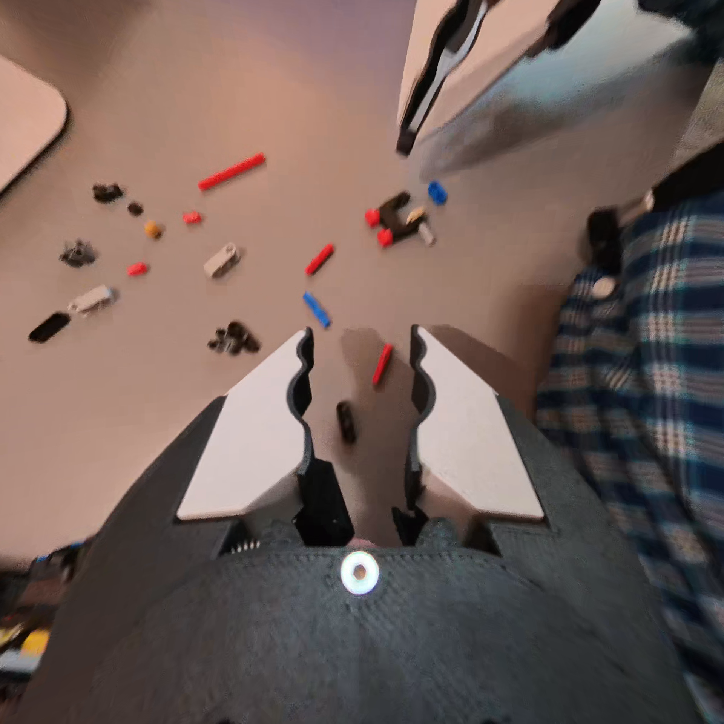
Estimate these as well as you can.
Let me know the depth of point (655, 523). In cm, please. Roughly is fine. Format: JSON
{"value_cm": 12}
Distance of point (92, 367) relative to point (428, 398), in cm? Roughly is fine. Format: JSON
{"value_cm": 20}
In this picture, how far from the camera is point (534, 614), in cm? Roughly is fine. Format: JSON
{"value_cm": 4}
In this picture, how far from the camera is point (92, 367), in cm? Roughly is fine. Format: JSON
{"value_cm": 18}
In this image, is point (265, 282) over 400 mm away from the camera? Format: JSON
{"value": false}
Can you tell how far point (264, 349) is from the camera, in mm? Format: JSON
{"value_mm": 183}
